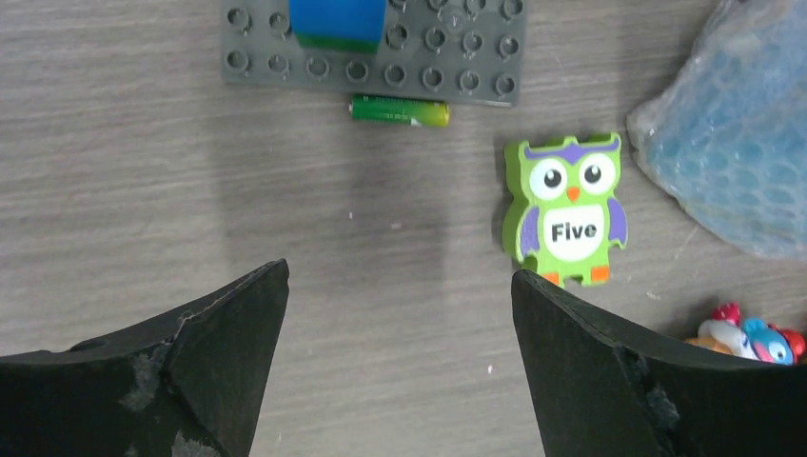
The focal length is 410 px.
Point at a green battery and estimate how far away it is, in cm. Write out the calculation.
Position in the image: (400, 111)
Edges: (349, 106), (450, 116)
Span in the image = √((450 - 349)² + (116 - 106)²) = 101 px
Real span ≈ 4.4 cm
Distance = focal length × real span / span in the image = 410 × 4.4 / 101 = 17.9 cm
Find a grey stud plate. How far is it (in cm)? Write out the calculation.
Position in the image: (286, 71)
Edges: (222, 53), (521, 53)
Span in the image = 521 - 222 = 299 px
Real span ≈ 12.4 cm
Distance = focal length × real span / span in the image = 410 × 12.4 / 299 = 17.0 cm
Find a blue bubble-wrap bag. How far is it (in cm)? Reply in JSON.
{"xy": [733, 133], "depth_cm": 15.7}
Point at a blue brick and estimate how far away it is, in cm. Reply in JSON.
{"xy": [338, 19], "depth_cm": 14.1}
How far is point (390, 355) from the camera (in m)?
0.207
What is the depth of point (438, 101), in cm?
18.0
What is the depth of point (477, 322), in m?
0.210
